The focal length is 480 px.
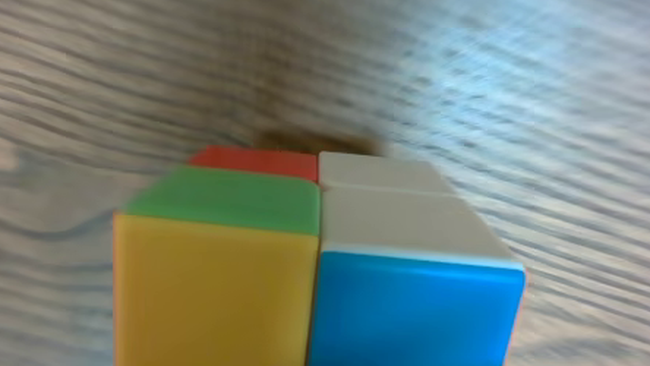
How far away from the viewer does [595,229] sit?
5.29 inches

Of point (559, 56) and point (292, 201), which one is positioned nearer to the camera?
point (292, 201)

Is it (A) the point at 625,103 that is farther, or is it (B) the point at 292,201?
(A) the point at 625,103

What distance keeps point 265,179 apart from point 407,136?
6.0 centimetres

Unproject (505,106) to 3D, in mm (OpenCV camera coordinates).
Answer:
(47, -20, 126)

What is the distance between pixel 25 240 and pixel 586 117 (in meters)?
0.161

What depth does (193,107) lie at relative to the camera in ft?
0.413

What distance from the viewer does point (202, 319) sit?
2.31 inches

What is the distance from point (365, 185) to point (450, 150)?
50 millimetres

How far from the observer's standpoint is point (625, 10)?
0.120m

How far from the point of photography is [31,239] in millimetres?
136

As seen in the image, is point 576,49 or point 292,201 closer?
point 292,201

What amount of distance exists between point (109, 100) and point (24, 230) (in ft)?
0.160

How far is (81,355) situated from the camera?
0.146 m

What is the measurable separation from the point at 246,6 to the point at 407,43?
0.041 meters

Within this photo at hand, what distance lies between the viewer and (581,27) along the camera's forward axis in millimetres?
121

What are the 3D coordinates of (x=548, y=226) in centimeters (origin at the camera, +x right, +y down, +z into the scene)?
(6.2, 1.2, 13.4)

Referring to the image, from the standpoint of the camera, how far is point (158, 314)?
5.9 cm

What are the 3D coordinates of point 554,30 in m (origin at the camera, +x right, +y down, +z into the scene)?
(0.056, -0.038, 0.121)

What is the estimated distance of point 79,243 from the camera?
0.136 m

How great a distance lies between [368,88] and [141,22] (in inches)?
2.38
